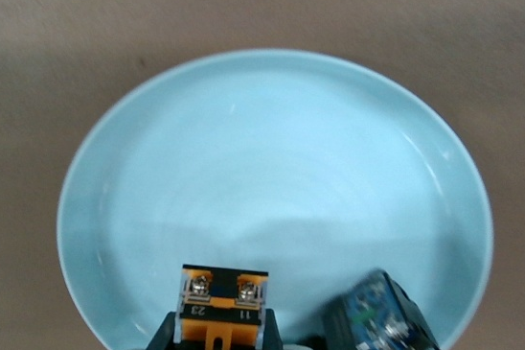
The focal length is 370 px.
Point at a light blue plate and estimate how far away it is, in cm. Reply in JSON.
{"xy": [294, 165], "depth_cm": 15.8}
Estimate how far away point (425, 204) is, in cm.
15.9
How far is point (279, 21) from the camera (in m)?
0.14
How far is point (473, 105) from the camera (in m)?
0.14
